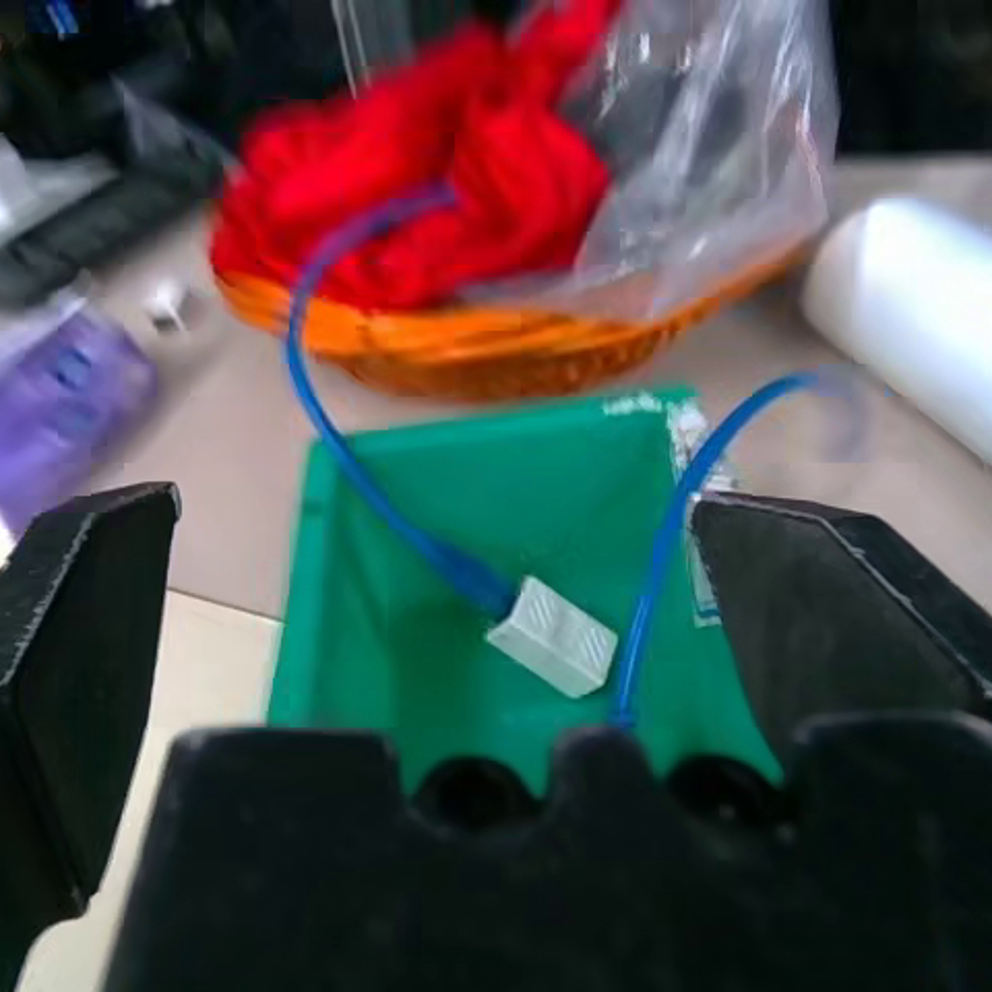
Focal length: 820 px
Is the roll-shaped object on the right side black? No, it is white.
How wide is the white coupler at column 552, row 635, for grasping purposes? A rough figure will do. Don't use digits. Two centimetres
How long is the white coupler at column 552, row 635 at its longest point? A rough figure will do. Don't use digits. Three centimetres
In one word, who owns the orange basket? Unknown
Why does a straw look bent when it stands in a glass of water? Light changes direction as it passes between water and air, which is called refraction.
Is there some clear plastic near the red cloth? Yes, right beside it.
